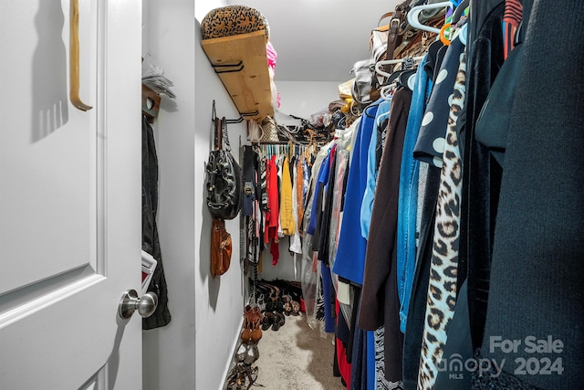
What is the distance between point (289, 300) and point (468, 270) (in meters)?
2.33

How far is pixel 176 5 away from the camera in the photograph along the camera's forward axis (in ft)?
3.13

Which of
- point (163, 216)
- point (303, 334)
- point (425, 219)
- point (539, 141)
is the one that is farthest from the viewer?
point (303, 334)

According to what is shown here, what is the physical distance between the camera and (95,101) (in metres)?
0.42

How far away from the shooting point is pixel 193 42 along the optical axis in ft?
3.13

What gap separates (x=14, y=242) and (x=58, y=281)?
0.11 m

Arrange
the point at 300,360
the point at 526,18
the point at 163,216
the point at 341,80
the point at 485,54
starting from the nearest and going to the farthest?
1. the point at 526,18
2. the point at 485,54
3. the point at 163,216
4. the point at 300,360
5. the point at 341,80

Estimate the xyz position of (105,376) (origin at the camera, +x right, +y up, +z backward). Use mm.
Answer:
(-365, -355, -442)

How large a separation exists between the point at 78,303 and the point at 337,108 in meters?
2.05

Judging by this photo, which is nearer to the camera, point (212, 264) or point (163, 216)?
point (163, 216)

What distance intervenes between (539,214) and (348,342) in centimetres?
89

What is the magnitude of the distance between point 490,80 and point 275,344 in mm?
2087

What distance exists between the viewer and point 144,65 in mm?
818

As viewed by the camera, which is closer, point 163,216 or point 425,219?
point 425,219

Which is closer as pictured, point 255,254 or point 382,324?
point 382,324

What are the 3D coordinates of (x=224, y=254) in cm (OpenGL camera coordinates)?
(-36, -32, -121)

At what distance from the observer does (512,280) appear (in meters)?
0.21

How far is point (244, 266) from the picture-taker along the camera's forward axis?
2.09m

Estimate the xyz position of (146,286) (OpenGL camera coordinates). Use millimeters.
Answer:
(-486, -305, -754)

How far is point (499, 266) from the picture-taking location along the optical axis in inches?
8.7

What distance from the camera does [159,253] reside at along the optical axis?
0.91 m

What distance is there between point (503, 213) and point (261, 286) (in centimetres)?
262

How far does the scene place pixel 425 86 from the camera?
20.9 inches
